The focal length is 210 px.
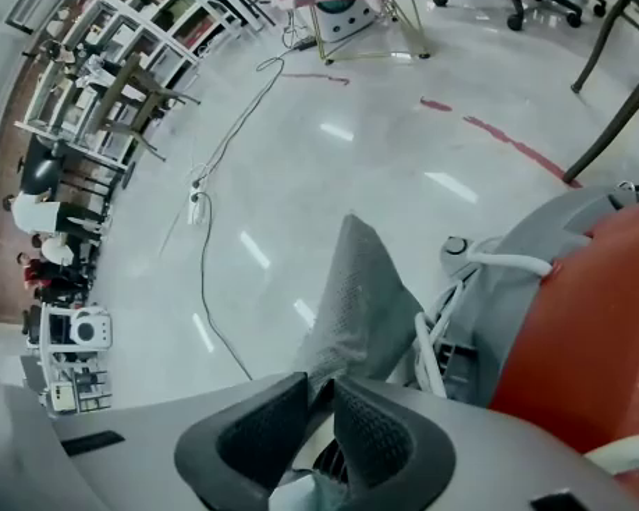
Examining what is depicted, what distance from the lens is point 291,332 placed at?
0.555 metres

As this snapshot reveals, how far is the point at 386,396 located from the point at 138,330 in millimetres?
1649

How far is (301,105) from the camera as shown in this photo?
75.1 cm

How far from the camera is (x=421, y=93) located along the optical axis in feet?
1.706

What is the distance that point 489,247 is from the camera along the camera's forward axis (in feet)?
1.193

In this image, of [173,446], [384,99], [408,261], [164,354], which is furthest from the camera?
[164,354]

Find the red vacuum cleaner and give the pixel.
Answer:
(636, 315)

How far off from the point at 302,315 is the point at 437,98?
731 mm

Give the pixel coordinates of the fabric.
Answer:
(365,286)

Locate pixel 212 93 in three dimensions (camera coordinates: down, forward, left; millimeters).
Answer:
(-1222, 1307, 803)

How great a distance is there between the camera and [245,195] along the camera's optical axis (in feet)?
2.532

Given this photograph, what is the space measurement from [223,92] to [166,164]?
0.686m

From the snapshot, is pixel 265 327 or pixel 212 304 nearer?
pixel 265 327

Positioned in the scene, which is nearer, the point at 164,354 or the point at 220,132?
the point at 164,354

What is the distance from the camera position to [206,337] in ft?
2.384

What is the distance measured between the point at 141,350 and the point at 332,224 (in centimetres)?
143.7

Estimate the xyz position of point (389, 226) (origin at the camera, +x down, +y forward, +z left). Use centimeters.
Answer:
(-7.1, 49.0, -16.5)

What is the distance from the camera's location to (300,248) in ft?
1.962

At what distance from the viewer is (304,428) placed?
8.8cm
